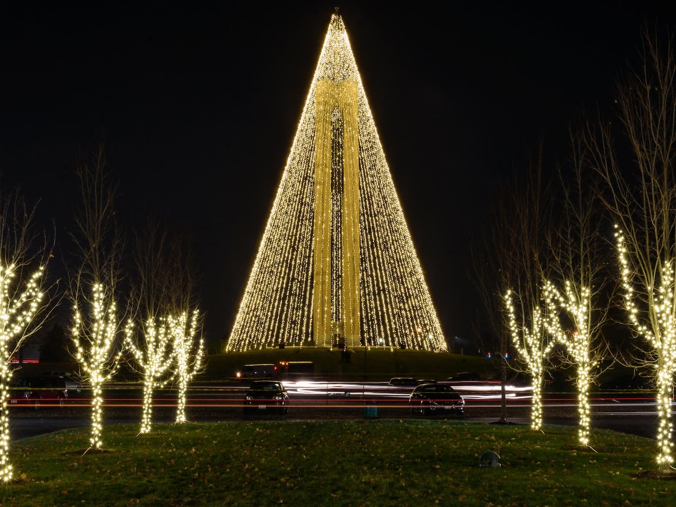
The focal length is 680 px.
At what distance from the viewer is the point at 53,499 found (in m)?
8.89

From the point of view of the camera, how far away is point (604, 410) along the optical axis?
2501cm

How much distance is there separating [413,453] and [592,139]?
21.0 ft

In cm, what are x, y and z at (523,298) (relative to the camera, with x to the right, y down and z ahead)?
(502, 122, 1837)

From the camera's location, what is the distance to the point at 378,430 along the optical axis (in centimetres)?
1541

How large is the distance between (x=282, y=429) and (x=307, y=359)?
82.1ft

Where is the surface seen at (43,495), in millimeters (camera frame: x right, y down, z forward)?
(-3949, 3249, 9064)

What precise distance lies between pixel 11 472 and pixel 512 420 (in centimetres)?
1514

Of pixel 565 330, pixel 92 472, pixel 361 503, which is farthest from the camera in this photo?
pixel 565 330

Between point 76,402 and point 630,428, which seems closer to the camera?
point 630,428

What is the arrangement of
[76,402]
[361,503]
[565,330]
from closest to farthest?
1. [361,503]
2. [565,330]
3. [76,402]

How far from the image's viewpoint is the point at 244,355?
4128 centimetres

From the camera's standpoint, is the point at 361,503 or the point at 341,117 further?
the point at 341,117

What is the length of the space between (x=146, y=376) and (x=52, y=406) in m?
12.3

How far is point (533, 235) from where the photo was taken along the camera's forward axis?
673 inches

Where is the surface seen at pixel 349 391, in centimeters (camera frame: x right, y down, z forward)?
(51, 600, 2946)

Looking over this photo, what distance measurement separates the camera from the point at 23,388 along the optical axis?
86.3ft

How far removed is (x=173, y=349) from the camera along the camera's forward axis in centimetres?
1919

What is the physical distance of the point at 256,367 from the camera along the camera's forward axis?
3710 cm

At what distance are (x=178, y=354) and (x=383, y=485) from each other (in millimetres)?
10140

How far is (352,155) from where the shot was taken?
43.8 metres

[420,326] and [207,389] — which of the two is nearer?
[207,389]

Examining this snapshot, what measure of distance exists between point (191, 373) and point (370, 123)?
57.7 ft
